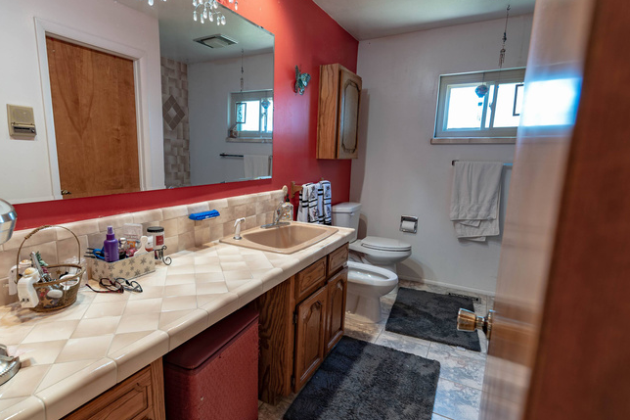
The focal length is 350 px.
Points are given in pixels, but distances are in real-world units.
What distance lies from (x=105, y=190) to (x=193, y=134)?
538mm

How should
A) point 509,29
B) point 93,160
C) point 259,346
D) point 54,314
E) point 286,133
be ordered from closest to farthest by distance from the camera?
point 54,314 → point 93,160 → point 259,346 → point 286,133 → point 509,29

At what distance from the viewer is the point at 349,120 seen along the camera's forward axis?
307 centimetres

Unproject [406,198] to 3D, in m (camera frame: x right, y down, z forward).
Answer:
(0.82, -0.10, 3.42)

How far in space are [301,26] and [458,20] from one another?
1.33 m

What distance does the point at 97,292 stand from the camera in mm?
1069

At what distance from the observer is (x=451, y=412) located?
5.78 feet

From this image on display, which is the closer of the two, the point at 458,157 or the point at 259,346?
the point at 259,346

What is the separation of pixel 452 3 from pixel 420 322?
2.29 meters

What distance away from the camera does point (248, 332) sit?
1.34 m

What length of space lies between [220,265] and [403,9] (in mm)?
2386

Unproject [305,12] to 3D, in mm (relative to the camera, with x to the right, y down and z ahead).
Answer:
(-89, -1338, 2477)

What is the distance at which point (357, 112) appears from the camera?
3253 mm

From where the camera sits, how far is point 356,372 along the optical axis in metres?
1.98

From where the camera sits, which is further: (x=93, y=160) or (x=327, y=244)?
(x=327, y=244)

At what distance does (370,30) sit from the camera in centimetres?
317

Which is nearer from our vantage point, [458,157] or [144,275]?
[144,275]

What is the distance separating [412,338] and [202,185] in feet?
5.70

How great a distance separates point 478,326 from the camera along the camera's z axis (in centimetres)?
71

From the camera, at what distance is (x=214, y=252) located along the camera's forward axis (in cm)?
160

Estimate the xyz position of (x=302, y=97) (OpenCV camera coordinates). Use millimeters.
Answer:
(-114, -802, 2588)

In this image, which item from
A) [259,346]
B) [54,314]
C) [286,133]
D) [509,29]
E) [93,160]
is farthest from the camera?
[509,29]

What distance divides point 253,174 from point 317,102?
1.02 metres
